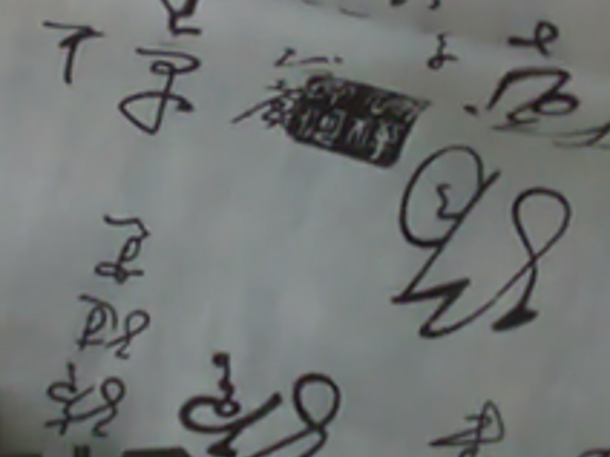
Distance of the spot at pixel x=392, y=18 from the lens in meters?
Looking through the camera, the spot at pixel x=392, y=18 is about 0.342 metres away.
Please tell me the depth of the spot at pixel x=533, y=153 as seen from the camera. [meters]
Judging by eye, the spot at pixel x=533, y=153 is 0.347 metres from the camera.
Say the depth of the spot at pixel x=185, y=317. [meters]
Measured from the camera, the spot at pixel x=185, y=317 is 0.339 metres away.
